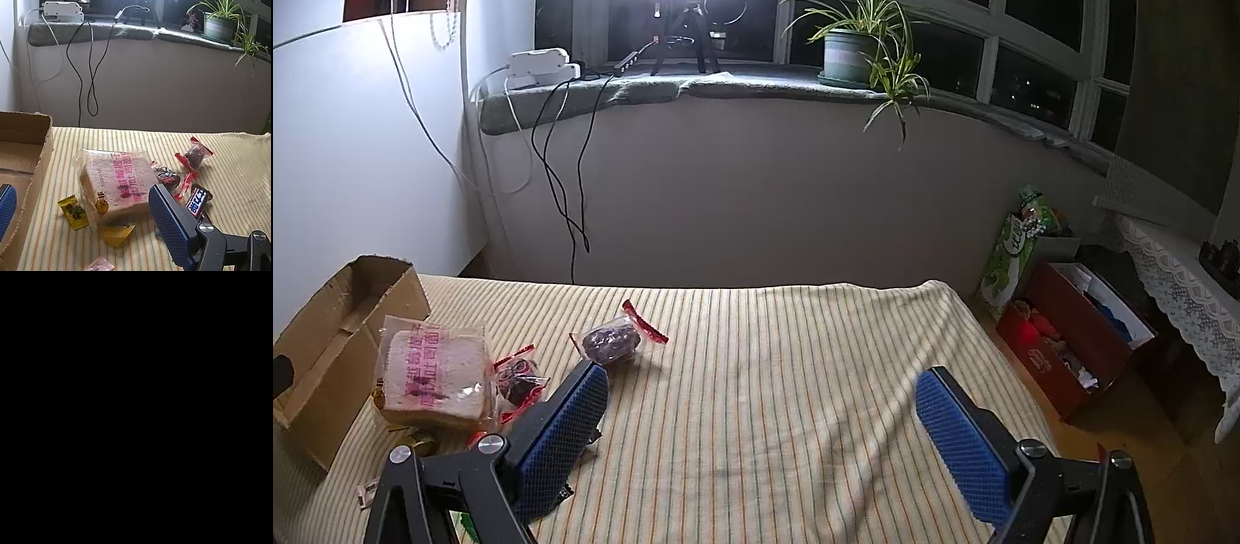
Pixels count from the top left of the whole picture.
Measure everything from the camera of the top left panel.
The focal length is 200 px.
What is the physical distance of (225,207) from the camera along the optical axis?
1.001 ft

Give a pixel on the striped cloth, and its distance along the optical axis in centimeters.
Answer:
(236,177), 37.0 centimeters

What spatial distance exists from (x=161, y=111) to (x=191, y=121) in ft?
0.487

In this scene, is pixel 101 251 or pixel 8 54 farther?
pixel 8 54

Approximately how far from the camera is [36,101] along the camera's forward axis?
26.96 inches

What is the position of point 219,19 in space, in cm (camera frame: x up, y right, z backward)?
(44.5, 36.9, -67.6)

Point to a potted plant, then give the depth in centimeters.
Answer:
(219, 21), 68.0 centimeters

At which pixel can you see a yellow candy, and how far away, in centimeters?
(73,212), 24.5 centimeters

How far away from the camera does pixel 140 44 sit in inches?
25.17

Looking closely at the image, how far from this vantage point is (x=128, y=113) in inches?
30.22

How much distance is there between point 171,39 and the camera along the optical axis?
64.9 cm

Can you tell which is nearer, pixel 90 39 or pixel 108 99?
pixel 90 39

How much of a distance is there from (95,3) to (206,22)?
0.899 meters

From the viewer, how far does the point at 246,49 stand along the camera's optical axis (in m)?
0.594

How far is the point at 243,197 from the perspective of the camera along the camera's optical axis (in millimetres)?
325

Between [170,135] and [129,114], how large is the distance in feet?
1.112

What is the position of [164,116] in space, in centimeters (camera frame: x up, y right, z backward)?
(7.3, 11.5, -80.1)

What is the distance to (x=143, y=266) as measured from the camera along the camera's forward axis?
206 mm

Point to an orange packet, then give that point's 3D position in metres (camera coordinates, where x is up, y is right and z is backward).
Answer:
(117, 232), at (-0.115, -0.016, -0.222)

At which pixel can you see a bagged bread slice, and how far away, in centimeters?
[115,180], 24.2 centimeters

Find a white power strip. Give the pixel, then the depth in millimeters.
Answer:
(62, 11), 587 millimeters

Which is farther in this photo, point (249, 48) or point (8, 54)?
point (249, 48)

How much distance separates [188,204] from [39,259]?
20.9cm
